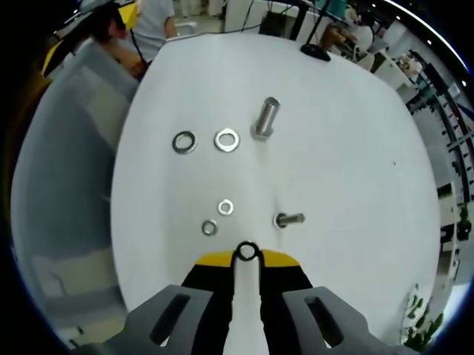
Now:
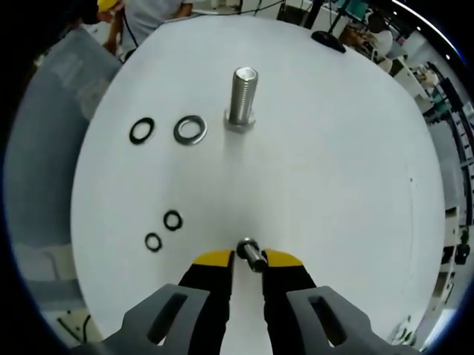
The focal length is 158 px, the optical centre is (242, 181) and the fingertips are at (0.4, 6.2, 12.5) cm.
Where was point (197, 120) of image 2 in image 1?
[230, 132]
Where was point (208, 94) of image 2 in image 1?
[232, 109]
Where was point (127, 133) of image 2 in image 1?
[170, 144]
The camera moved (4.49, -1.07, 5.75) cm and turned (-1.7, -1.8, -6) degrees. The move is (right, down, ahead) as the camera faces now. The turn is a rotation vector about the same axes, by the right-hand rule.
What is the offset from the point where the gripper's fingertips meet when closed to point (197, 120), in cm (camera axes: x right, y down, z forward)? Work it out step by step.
Match in image 1: (230, 132)
Lens distortion: too large to triangulate
Depth ≈ 15.3 cm
Right of the camera ≈ -4.7 cm
Down from the camera ≈ -6.5 cm
From the fingertips = (right, down, depth) - fingertips = (-4.7, -6.5, 15.3) - (0.4, 6.2, 12.5) = (-5.1, -12.7, 2.8) cm
Between the fingers? no
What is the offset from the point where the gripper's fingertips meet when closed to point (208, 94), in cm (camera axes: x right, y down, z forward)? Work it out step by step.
Match in image 1: (232, 109)
Lens distortion: too large to triangulate
Depth ≈ 16.4 cm
Right of the camera ≈ -4.0 cm
Down from the camera ≈ -10.3 cm
From the fingertips = (right, down, depth) - fingertips = (-4.0, -10.3, 16.4) - (0.4, 6.2, 12.5) = (-4.4, -16.5, 3.9) cm
Between the fingers? no
